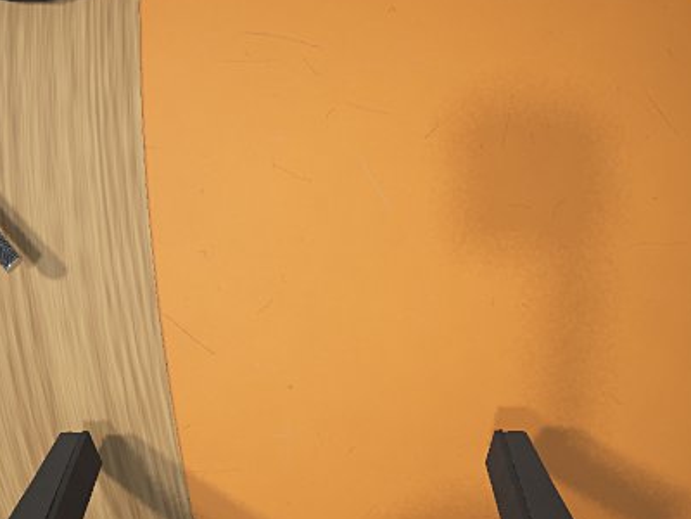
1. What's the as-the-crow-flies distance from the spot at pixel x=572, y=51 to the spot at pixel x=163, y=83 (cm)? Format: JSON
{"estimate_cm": 11.2}
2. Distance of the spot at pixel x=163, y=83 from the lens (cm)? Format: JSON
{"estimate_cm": 12.5}
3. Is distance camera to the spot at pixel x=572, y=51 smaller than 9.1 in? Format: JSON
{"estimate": true}
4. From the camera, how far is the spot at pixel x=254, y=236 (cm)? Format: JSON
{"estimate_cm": 13.2}
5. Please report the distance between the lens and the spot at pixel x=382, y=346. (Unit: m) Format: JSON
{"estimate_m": 0.138}
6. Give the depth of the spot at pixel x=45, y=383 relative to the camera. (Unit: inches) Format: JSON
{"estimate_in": 5.1}
